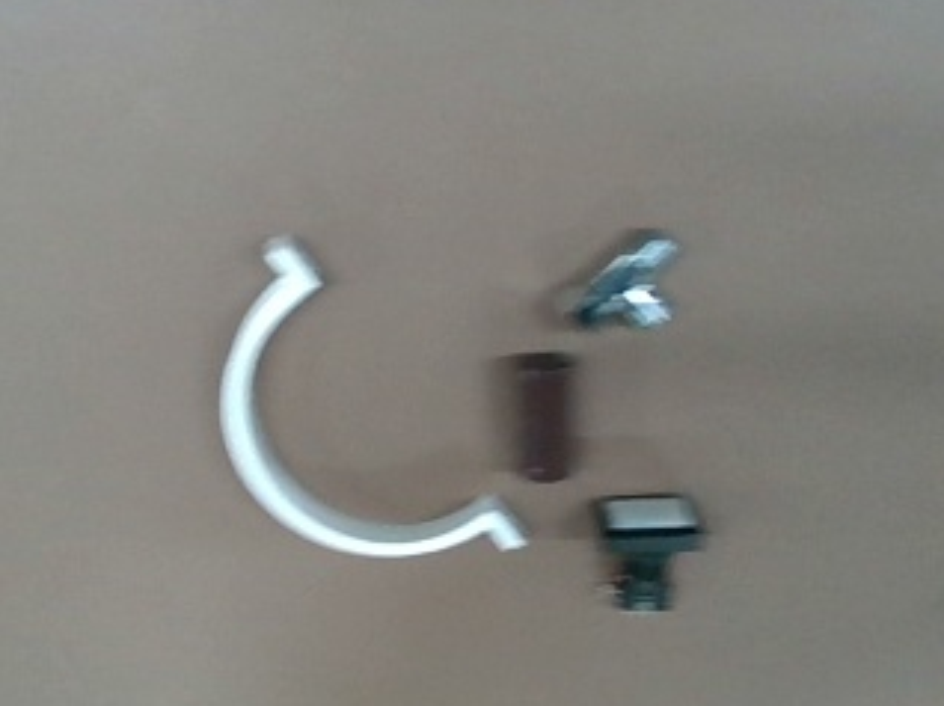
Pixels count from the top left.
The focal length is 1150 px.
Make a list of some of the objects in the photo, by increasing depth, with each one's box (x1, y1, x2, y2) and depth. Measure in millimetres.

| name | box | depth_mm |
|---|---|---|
| white curved tube | [220, 237, 528, 558] | 562 |
| shiny metal fitting | [564, 228, 680, 329] | 562 |
| dark brown cylinder | [511, 353, 576, 484] | 571 |

